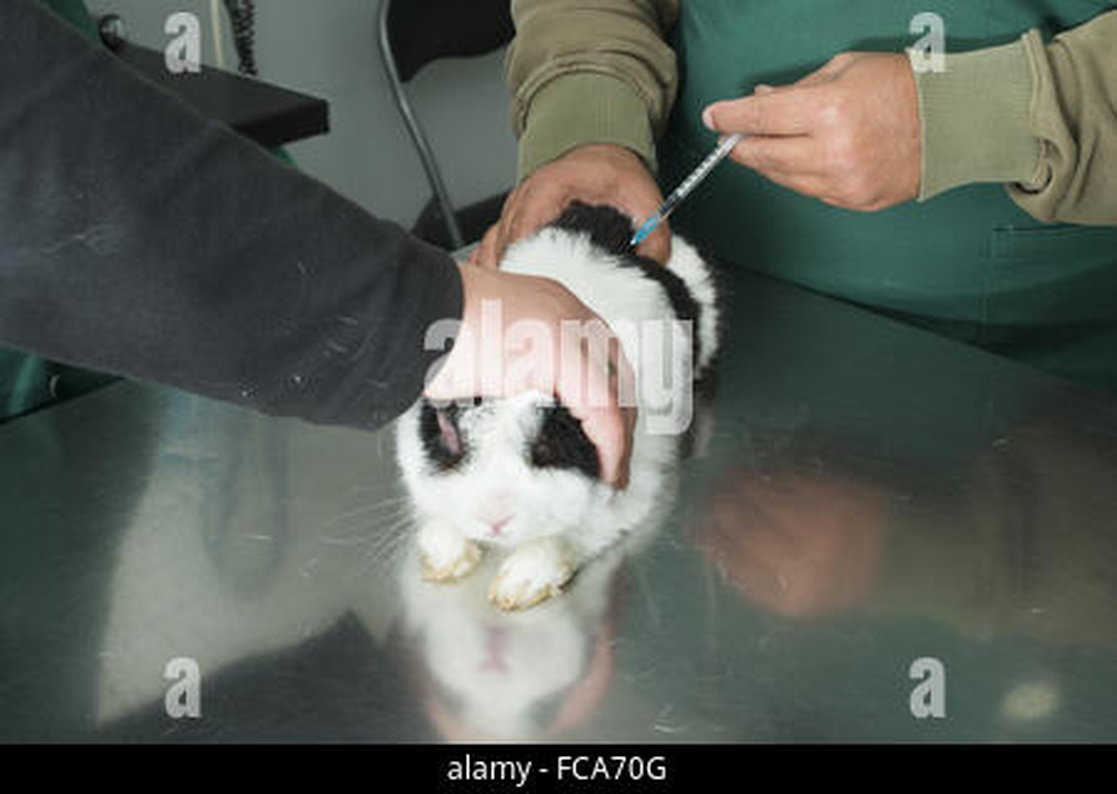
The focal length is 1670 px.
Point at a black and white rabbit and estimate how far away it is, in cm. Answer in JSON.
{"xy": [542, 442], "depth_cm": 96.2}
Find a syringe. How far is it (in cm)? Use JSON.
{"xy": [686, 189], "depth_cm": 112.5}
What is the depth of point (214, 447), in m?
1.07
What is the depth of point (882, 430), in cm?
106.0
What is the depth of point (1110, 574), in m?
0.93
